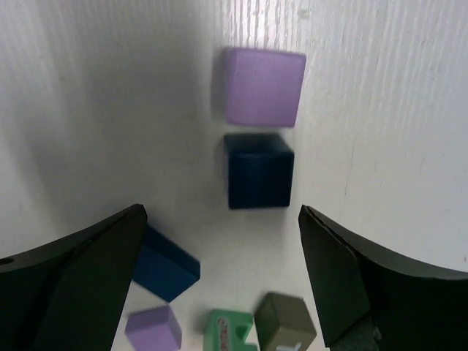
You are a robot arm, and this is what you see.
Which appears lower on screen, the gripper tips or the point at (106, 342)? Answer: The point at (106, 342).
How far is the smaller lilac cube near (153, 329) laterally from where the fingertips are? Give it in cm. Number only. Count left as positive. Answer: 4.7
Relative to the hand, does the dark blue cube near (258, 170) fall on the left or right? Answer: right
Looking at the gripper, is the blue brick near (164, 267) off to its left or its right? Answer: left
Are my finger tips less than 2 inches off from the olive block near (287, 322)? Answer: Nope.
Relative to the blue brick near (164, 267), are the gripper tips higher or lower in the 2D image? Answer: Higher.
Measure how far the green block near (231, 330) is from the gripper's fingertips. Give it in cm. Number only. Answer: 9.5
